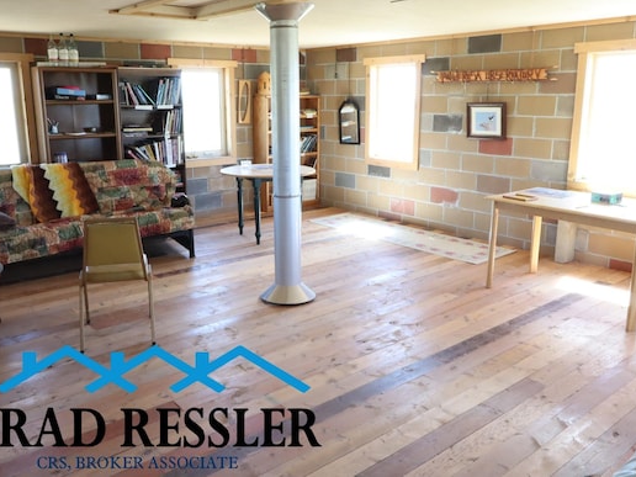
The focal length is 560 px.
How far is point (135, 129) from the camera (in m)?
5.95
